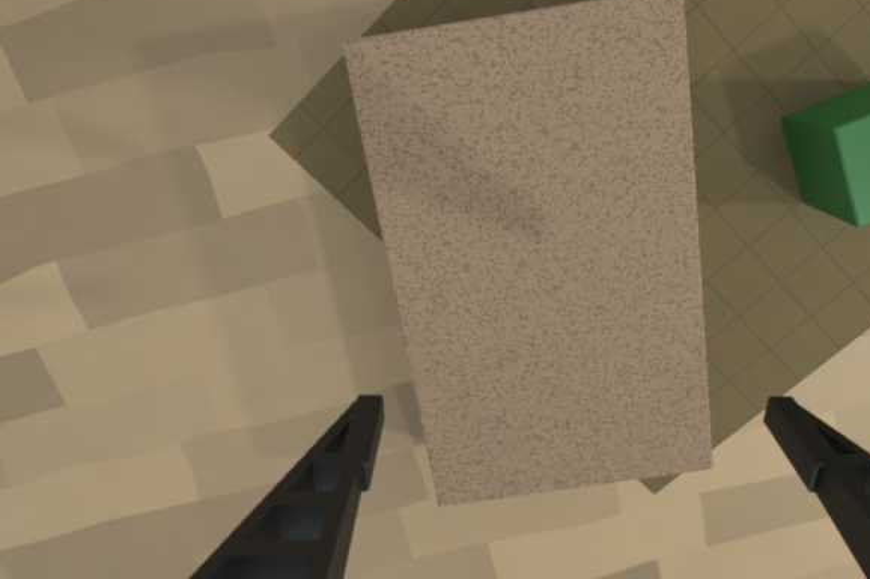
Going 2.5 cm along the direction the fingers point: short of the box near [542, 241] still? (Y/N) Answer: Y
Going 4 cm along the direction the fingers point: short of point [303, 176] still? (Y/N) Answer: Y
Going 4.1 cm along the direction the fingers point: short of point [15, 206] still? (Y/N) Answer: Y
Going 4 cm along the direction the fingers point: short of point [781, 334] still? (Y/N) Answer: Y
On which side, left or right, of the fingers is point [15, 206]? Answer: Left
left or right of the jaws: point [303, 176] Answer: Left
